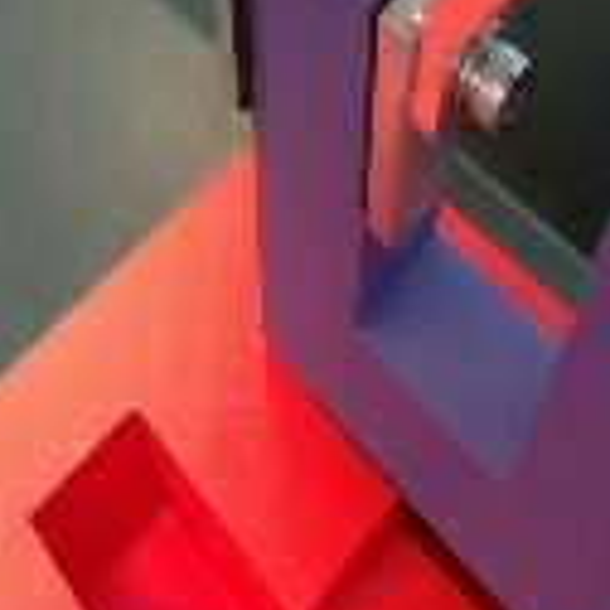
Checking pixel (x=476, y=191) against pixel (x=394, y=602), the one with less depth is pixel (x=394, y=602).
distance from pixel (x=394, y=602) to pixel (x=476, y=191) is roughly 6 inches
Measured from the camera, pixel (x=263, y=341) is 8 inches away.
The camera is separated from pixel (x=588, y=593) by 6 inches.
